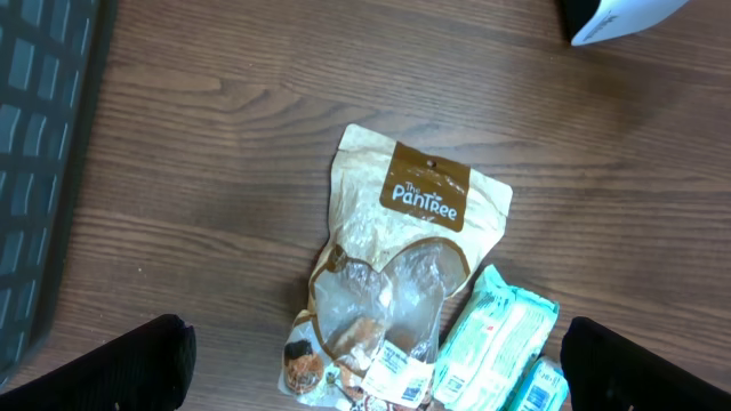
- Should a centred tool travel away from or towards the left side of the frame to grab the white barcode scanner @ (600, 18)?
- away from
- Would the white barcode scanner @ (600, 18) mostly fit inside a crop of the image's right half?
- yes
